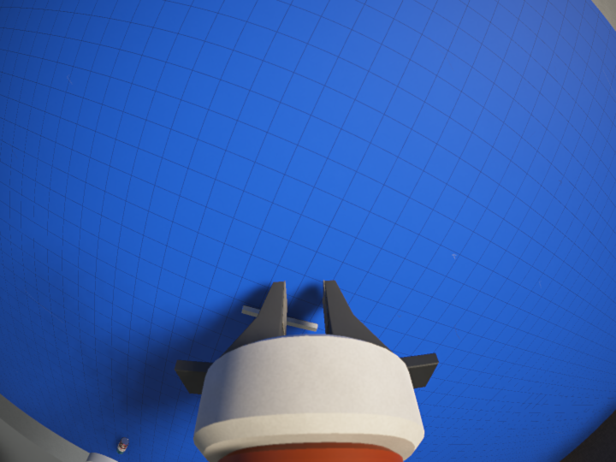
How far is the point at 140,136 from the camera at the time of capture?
13.9 cm

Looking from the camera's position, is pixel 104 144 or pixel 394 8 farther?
pixel 104 144

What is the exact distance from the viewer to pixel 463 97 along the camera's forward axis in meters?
0.133

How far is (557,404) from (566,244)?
0.259 meters

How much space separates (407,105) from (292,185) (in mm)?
70

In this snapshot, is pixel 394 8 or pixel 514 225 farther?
pixel 514 225

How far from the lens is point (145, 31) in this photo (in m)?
0.118

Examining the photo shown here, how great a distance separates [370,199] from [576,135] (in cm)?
15.1

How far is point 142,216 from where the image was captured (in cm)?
15.5

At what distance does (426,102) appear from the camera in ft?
0.442

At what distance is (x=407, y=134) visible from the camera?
141 mm

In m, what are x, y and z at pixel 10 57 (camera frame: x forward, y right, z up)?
(0.111, -0.204, 0.119)

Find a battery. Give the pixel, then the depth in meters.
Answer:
[122, 445], 0.242 meters

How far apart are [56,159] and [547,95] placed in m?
0.302

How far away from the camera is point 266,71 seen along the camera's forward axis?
0.130 metres

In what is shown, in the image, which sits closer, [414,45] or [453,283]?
[414,45]

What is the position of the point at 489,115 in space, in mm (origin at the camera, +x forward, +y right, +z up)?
(136, 98, 62)

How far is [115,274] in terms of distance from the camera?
16.9 cm
